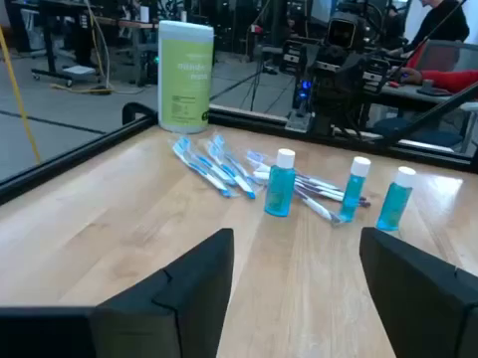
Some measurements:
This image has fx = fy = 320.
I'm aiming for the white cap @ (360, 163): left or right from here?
right
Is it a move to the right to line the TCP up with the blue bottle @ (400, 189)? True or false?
true
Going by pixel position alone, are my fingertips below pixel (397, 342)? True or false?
false
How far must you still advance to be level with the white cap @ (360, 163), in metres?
0.299
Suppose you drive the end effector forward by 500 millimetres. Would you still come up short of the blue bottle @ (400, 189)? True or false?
false
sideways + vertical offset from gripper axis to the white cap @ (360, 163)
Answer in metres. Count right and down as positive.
0.111, 0.063
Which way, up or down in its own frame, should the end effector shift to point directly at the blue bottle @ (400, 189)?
down
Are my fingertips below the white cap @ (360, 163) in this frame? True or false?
true
